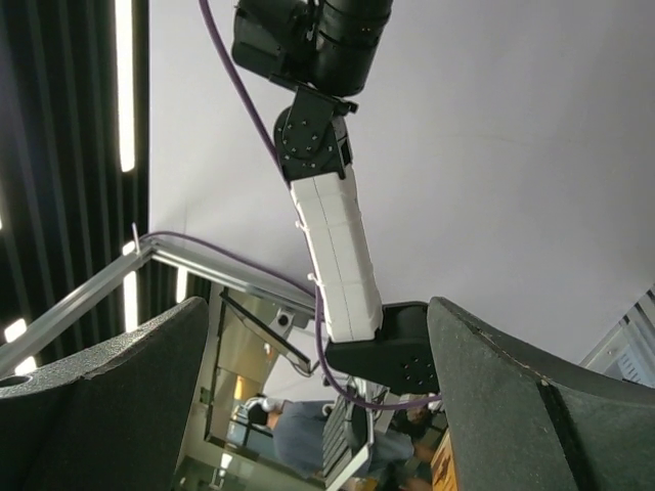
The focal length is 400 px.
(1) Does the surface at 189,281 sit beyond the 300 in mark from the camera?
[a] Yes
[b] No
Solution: [b]
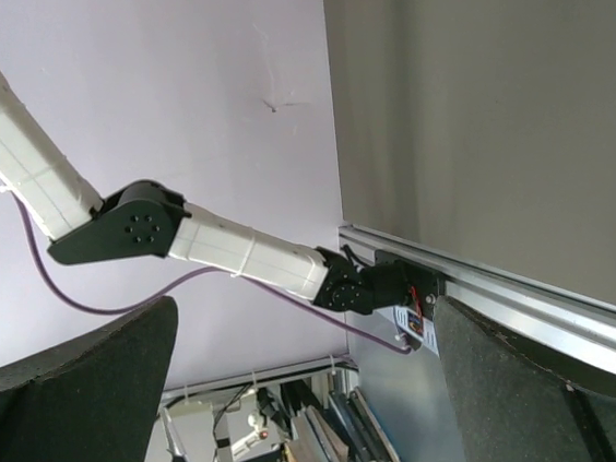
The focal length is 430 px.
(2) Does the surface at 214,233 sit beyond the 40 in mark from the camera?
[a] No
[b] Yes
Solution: [a]
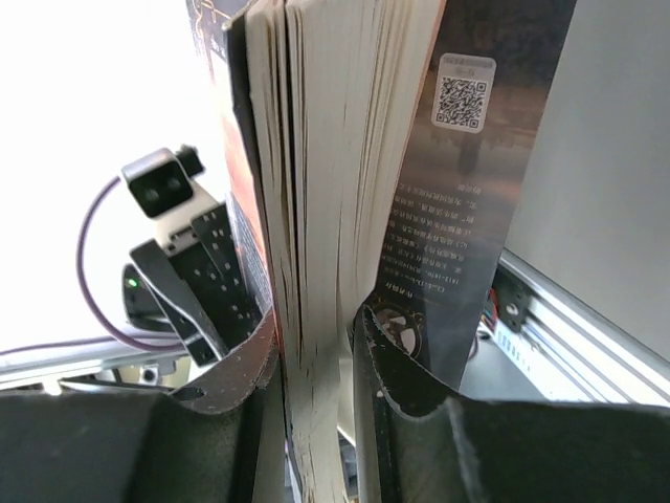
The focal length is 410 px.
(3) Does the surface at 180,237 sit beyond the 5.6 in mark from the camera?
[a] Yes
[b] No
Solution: [a]
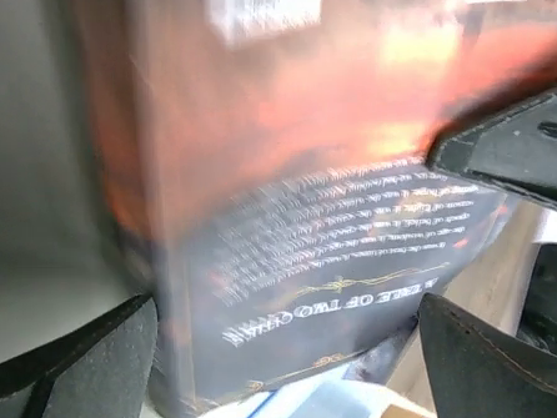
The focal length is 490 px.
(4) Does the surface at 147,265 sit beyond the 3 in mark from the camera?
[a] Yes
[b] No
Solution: [a]
